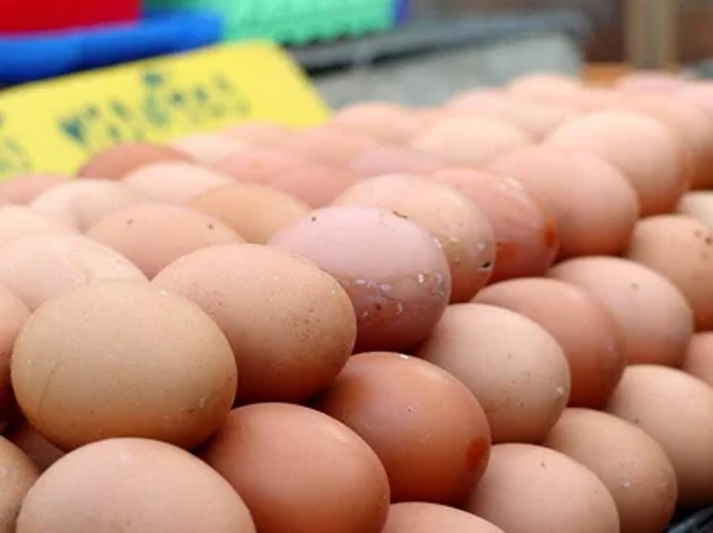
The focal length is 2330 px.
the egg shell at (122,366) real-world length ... 5.5 cm
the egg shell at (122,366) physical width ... 3.8 cm
